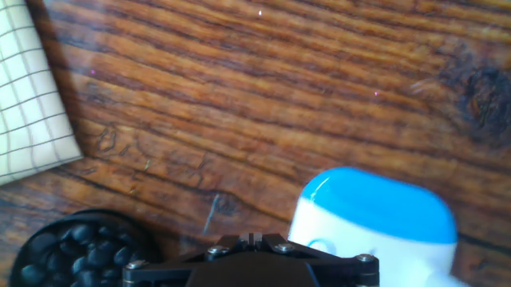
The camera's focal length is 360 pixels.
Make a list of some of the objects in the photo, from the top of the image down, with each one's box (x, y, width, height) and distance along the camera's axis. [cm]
- white checkered cloth: [0, 0, 82, 185]; 35.3 cm
- white and blue container: [289, 167, 177, 120]; 34.2 cm
- black round bowl: [9, 209, 154, 78]; 32.7 cm

